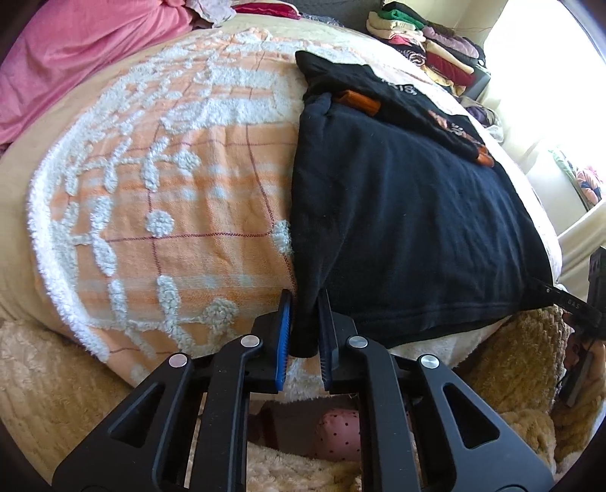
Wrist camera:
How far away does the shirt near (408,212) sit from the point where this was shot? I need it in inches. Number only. 6.6
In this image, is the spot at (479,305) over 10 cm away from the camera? yes
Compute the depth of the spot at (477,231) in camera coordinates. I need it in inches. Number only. 7.6
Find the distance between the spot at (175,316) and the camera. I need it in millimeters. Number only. 108
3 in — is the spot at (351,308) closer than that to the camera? no
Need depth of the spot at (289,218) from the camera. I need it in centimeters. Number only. 14.2
